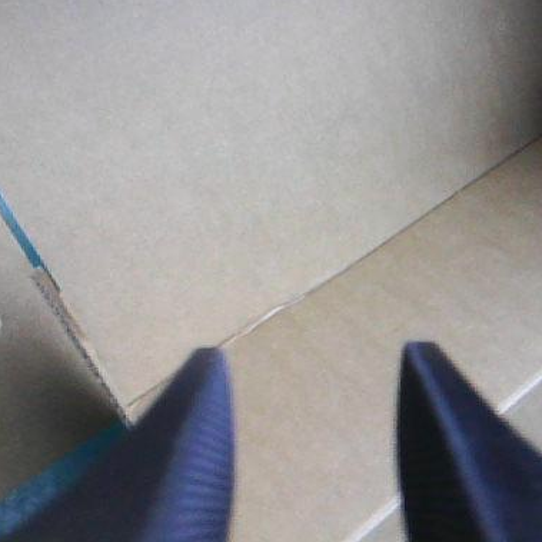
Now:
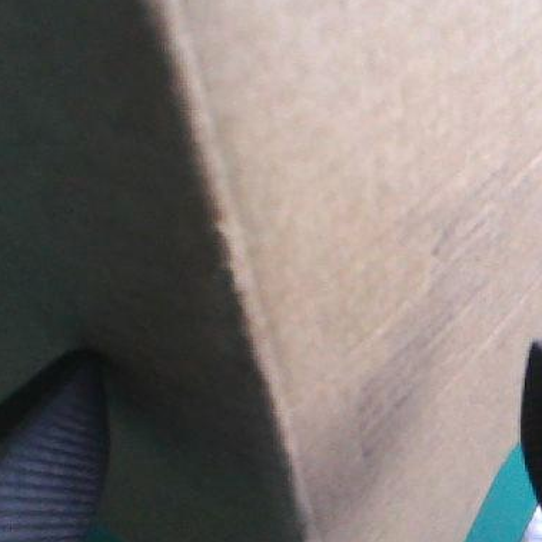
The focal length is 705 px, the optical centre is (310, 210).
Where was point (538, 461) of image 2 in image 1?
on the gripper
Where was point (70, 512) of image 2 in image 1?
on the gripper
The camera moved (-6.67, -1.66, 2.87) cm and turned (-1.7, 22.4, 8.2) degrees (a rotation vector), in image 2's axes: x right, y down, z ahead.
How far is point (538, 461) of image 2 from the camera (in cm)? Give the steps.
Same point in image 1: it moves with the camera, so can't triangulate
Estimated depth ≈ 11.2 cm
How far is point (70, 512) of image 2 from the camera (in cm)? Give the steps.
Same point in image 1: it moves with the camera, so can't triangulate
Estimated depth ≈ 10.3 cm
